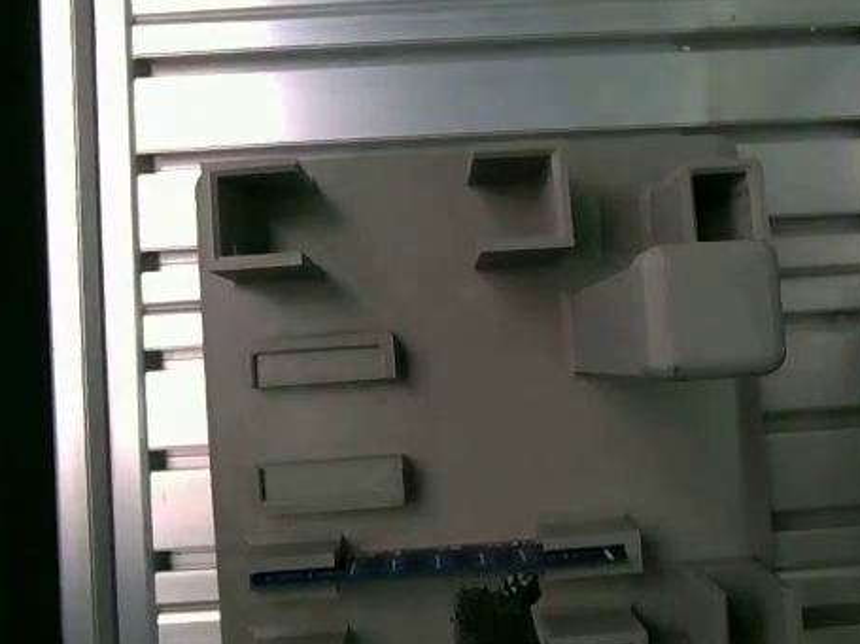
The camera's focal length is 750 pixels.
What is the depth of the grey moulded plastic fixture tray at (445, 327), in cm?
29.4
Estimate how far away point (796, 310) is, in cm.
30.4
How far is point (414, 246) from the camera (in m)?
0.293
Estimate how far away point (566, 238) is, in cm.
25.6
